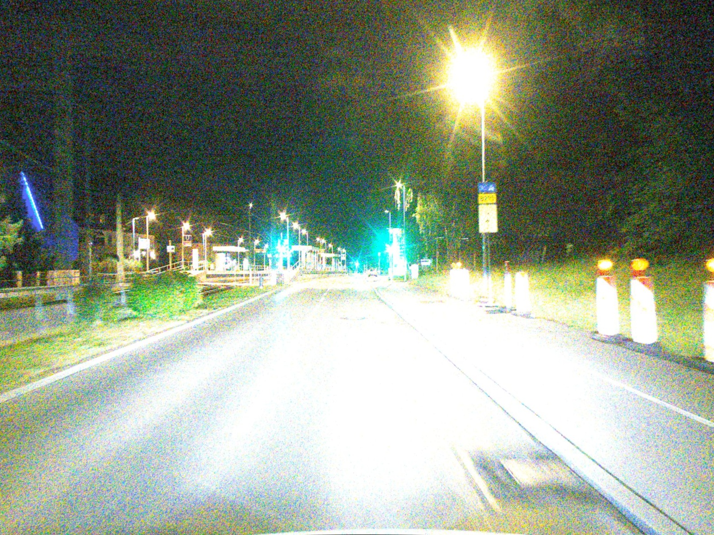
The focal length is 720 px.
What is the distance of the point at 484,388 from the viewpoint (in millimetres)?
9312

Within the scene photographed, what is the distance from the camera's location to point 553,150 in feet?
140

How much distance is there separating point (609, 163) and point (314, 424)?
27612mm

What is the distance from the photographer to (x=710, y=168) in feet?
66.6

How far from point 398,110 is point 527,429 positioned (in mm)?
37679

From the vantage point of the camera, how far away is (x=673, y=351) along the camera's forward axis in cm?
1144

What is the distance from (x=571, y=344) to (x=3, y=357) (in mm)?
9453

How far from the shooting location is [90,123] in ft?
51.7

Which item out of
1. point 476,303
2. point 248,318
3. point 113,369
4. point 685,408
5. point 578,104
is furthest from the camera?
point 578,104

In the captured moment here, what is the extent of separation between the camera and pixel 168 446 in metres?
6.15

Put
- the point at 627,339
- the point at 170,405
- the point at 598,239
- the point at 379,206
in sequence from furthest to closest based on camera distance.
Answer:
the point at 379,206 → the point at 598,239 → the point at 627,339 → the point at 170,405

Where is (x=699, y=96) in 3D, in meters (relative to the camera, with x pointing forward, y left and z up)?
(22.86, -10.93, 5.22)

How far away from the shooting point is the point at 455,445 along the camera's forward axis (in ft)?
21.1

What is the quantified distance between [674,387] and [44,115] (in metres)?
13.6

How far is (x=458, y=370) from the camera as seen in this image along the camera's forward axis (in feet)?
36.1

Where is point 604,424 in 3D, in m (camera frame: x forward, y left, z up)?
(6.76, -2.33, -1.41)

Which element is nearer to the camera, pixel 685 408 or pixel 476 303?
pixel 685 408

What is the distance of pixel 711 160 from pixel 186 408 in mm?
17330

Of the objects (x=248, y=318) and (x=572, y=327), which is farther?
(x=248, y=318)

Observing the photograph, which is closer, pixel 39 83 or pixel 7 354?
pixel 7 354

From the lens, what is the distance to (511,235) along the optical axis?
164 feet

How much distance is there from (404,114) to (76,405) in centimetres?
3413

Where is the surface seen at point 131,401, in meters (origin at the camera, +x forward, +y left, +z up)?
(8.26, 2.58, -1.46)
